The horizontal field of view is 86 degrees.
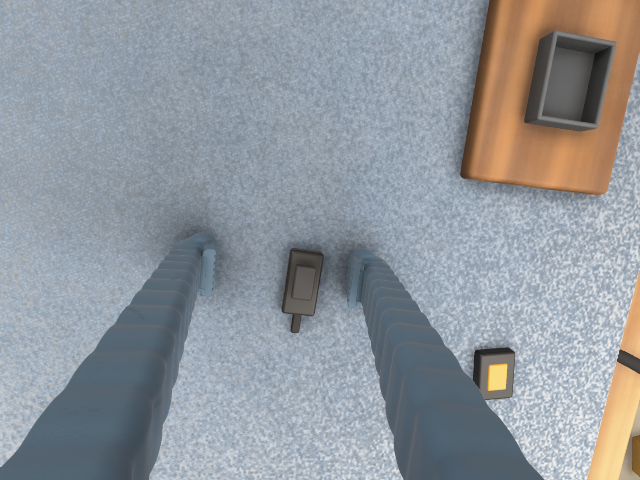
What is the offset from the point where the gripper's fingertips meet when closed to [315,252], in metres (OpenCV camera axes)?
(0.028, -0.015, -0.003)

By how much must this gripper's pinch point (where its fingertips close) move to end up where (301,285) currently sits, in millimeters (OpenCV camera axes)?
(16, 13, -11)

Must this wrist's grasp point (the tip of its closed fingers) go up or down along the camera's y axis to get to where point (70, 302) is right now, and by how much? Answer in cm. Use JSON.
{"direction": "down", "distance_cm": 2.7}

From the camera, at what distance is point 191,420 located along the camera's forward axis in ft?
1.041

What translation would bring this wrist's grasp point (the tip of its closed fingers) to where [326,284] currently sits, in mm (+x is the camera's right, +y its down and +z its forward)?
(38, 15, 11)

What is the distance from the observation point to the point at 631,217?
0.335 metres

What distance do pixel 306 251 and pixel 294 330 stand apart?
7.4cm

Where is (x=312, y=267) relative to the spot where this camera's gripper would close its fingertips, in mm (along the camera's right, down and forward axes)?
(26, -2, -11)

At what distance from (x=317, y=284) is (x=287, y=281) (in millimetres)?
26

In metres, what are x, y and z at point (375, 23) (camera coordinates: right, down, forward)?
(0.046, -0.179, 0.282)

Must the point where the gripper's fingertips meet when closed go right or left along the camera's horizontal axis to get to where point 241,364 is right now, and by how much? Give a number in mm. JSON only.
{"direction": "left", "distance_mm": 40}

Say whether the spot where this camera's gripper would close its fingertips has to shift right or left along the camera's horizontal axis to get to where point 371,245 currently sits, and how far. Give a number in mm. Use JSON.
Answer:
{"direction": "right", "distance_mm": 79}

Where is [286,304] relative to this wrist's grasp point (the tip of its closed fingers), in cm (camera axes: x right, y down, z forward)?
(0.3, 3.1, -0.1)

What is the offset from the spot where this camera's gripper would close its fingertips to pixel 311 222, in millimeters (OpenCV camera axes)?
(24, -41, 1)

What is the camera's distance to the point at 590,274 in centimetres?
33.9

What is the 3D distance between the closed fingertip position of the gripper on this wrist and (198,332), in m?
0.096

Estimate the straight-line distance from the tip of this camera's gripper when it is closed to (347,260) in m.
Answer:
0.058

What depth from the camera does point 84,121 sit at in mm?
270

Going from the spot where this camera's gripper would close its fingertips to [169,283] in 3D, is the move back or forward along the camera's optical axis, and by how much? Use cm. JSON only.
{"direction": "back", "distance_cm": 13.0}

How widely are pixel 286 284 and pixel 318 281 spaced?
0.092 feet
